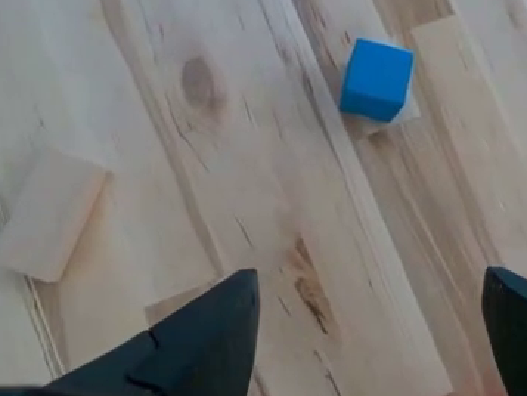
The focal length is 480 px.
forward distance from the fingertips along the tool axis to the blue cube (cm)	15
TCP lateral offset to the tan block (cm; use signs: + is right)	-15
